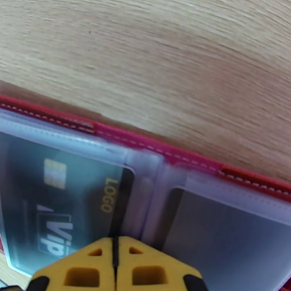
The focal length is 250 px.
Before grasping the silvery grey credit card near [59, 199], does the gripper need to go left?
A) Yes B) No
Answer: A)
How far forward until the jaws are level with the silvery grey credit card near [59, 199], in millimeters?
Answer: 9 mm
